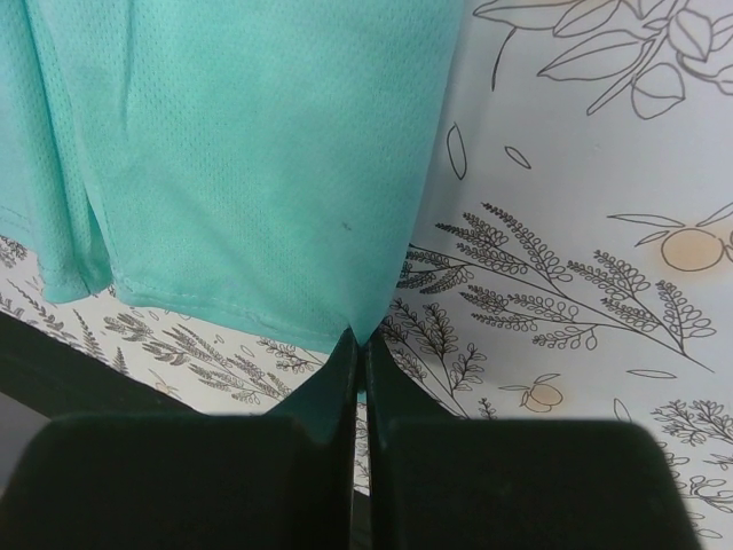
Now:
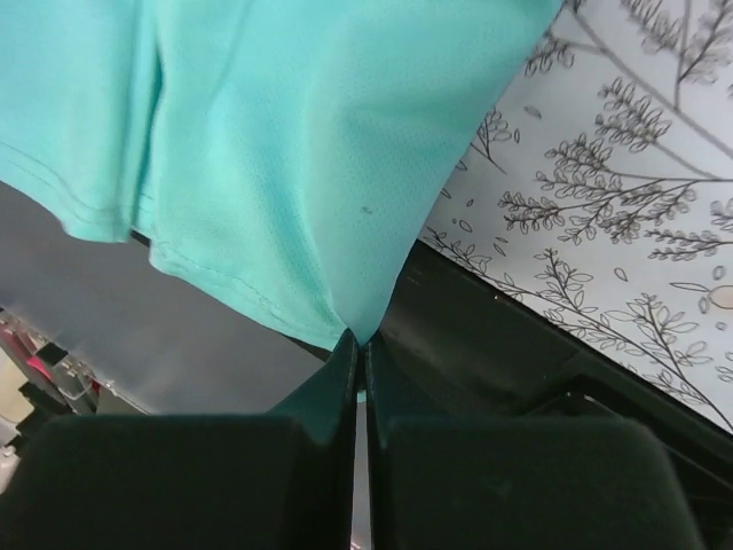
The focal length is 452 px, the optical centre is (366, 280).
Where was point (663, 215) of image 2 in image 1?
hidden
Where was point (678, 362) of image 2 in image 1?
hidden
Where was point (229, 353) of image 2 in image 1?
hidden
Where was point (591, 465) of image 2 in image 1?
on the gripper
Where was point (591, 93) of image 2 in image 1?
hidden
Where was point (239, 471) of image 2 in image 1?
on the gripper
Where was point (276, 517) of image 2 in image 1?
on the gripper
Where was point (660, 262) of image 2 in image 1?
hidden
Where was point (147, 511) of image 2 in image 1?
on the gripper
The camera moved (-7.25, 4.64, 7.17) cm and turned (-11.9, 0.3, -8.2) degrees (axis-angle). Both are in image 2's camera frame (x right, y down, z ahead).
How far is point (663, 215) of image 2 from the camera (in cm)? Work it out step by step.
In image 1: hidden, so can't triangulate
Depth by eye ≈ 12.0 cm
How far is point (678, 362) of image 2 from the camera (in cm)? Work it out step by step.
In image 1: hidden, so can't triangulate
Depth by eye ≈ 14.9 cm
